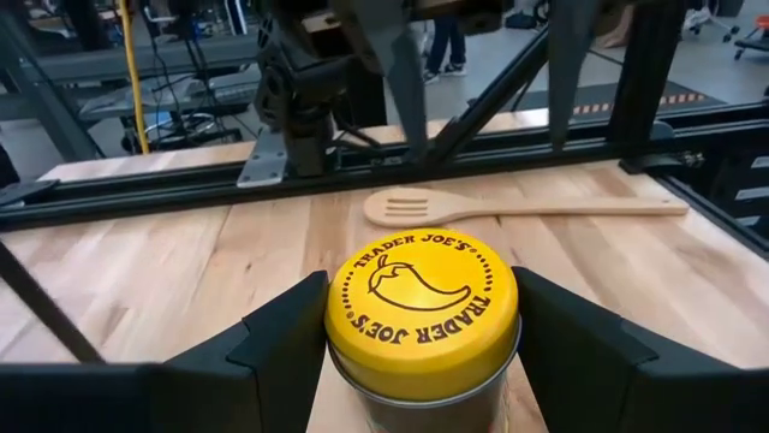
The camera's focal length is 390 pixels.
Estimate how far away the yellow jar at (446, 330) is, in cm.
8.8
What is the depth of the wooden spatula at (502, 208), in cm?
36.6
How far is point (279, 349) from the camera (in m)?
0.07
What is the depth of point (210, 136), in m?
2.36
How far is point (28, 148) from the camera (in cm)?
256.6
